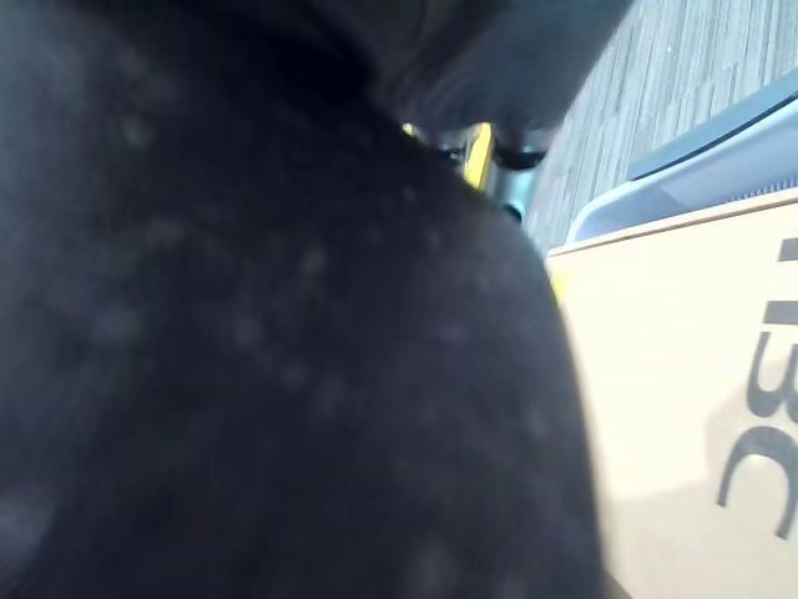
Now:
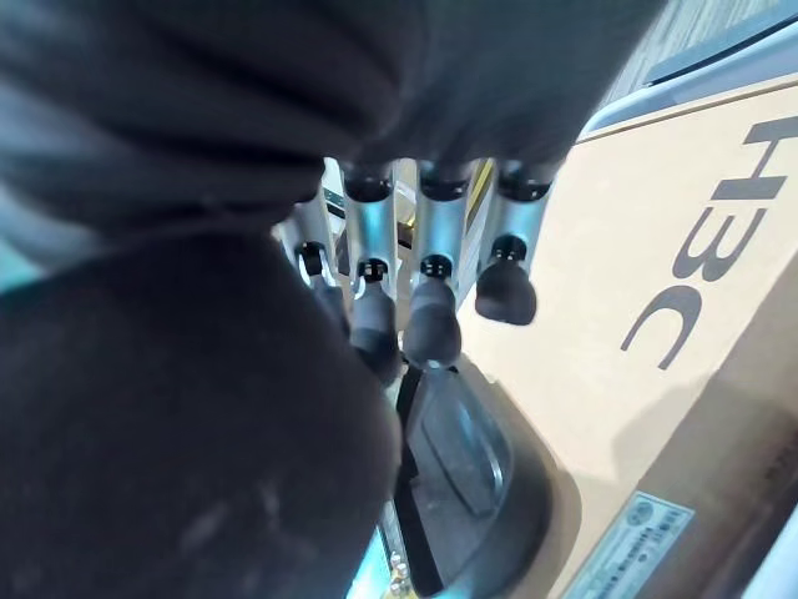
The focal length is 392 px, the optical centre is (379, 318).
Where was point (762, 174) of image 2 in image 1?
out of view
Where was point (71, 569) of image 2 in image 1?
on the gripper
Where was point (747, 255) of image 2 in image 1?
out of view
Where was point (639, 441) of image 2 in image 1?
out of view
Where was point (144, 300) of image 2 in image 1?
moved
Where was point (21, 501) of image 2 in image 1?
on the gripper
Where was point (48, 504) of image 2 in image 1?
on the gripper
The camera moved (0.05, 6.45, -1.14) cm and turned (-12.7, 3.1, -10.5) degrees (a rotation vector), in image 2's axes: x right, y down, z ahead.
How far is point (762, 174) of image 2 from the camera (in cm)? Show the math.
In image 1: out of view, so can't triangulate
Depth by eye ≈ 22.1 cm
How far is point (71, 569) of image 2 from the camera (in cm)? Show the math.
In image 1: it moves with the camera, so can't triangulate
Depth by eye ≈ 4.4 cm
